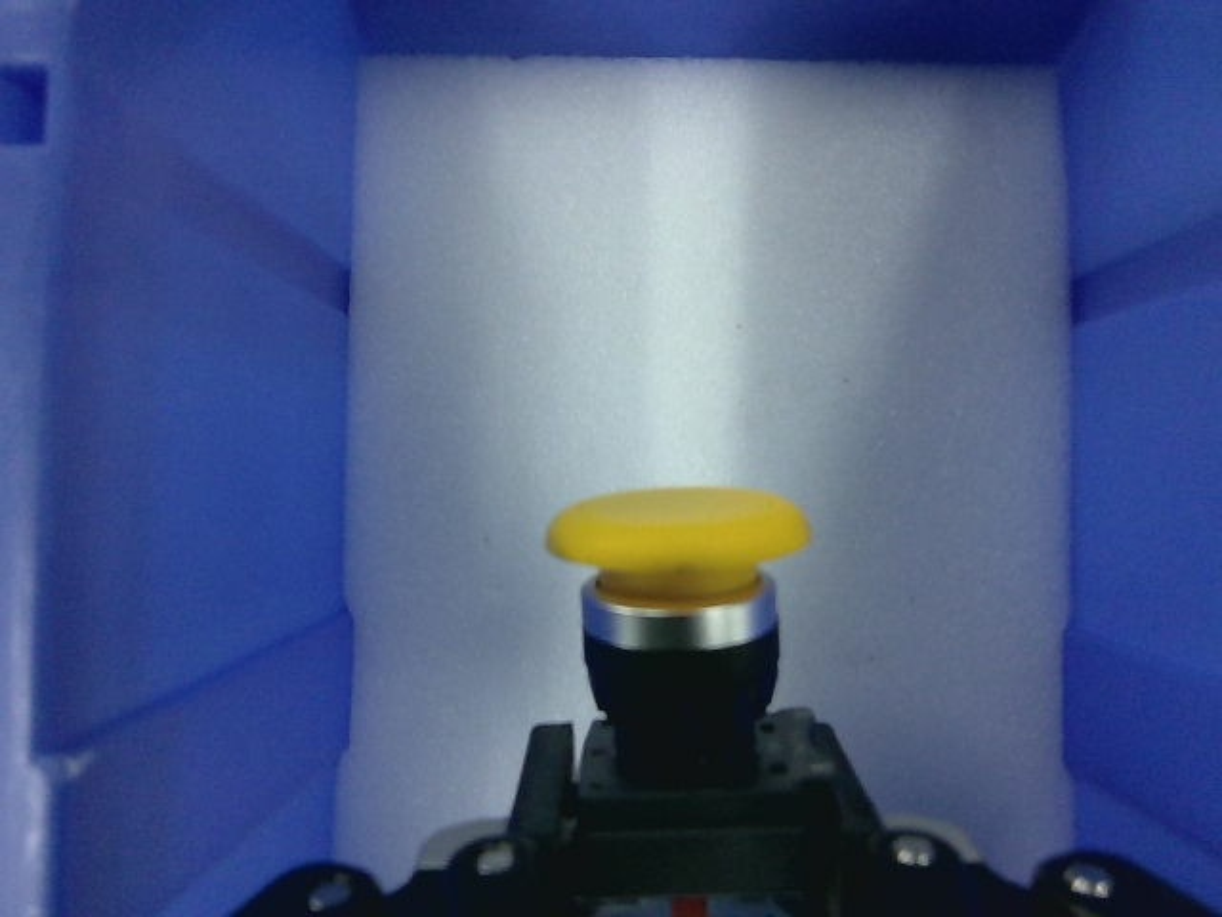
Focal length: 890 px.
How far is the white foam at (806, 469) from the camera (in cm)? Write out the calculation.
Physical size ≈ 17.2 cm
Edge pixels: (348, 469), (1066, 469)
Size in pixels = 1066 − 348 = 718 px
Distance from the camera = focal length × physical size / size in pixels = 890 × 17.2 / 718 = 21.3 cm
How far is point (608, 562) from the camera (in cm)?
13.3
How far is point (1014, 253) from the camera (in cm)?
21.4
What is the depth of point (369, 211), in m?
0.216
